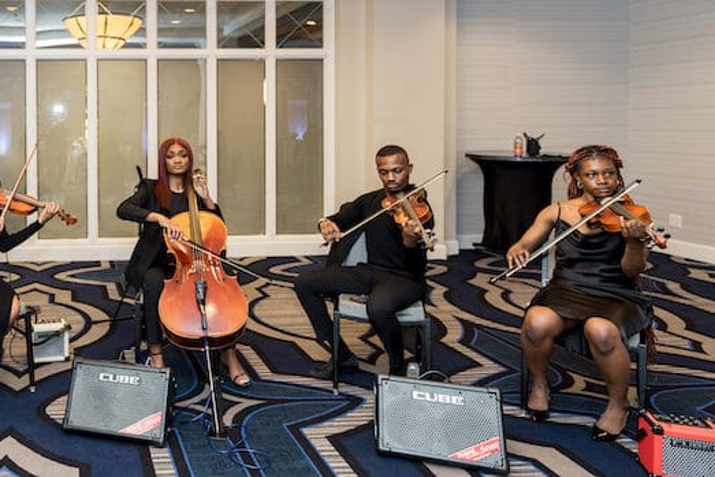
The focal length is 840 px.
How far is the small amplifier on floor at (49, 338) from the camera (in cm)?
424.6
